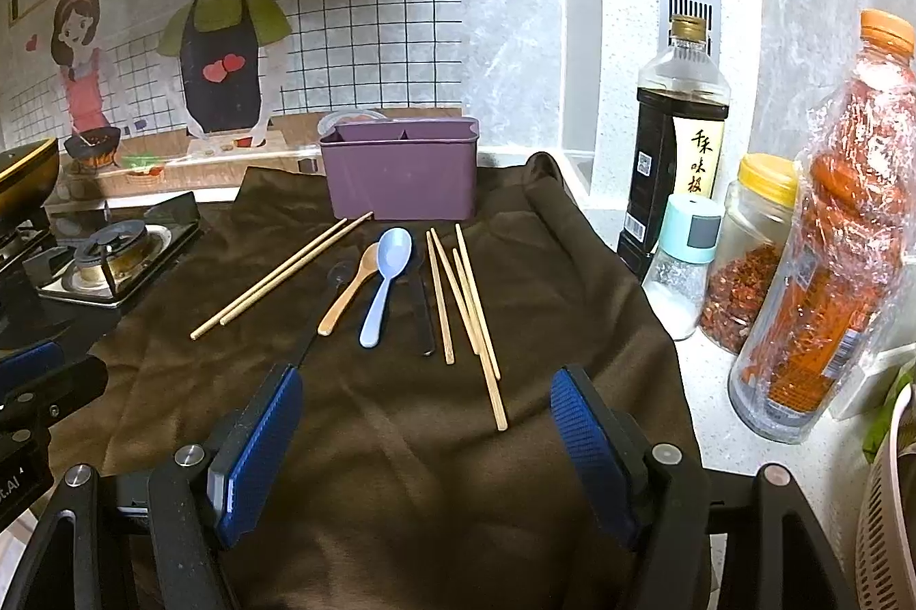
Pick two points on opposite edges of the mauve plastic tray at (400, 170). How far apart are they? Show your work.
True size ≈ 18.0 cm
Opposite edges: (325, 168), (475, 168)
Size in the image = 475 − 325 = 150 px
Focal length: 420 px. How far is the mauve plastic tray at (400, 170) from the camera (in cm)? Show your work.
Depth = focal length × true size / size in the image = 420 × 18.0 / 150 = 50.4 cm
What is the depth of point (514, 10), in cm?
51.2
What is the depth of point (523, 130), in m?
0.603
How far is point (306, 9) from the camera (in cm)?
53.5
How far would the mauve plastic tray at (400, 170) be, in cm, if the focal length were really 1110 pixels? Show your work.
Depth = focal length × true size / size in the image = 1110 × 18.0 / 150 = 133.2 cm
